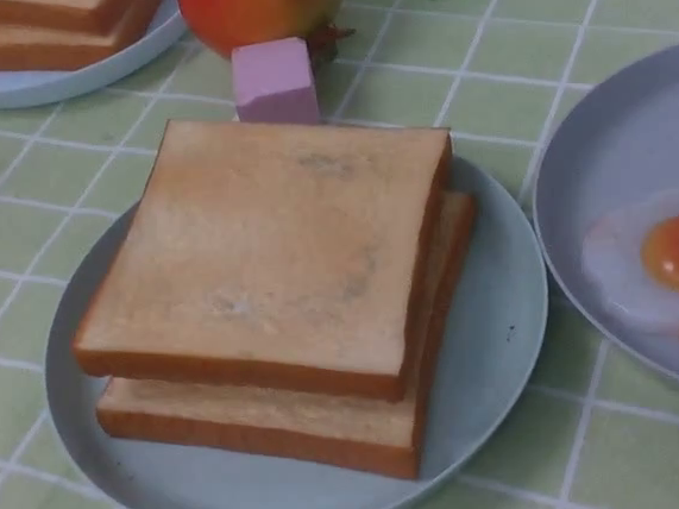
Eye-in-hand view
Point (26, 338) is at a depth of 43.9 cm.
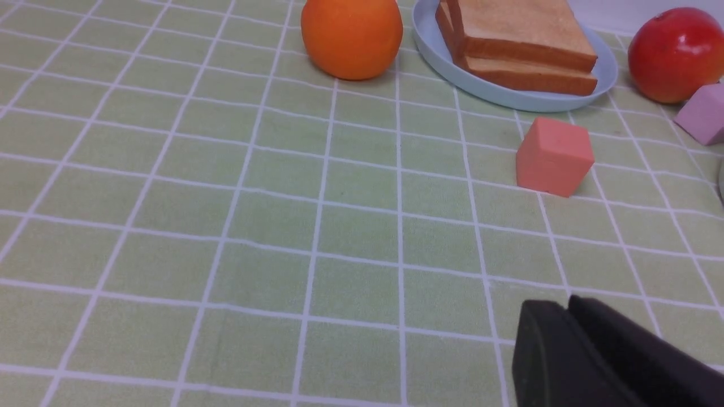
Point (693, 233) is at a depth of 34.6 cm.
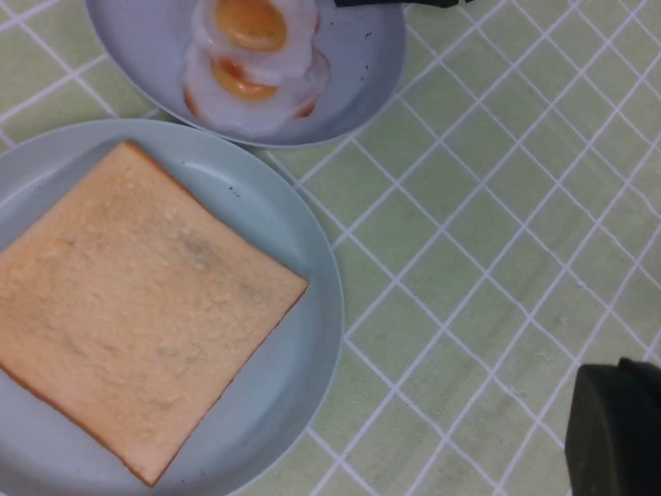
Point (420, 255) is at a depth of 37.0 cm.
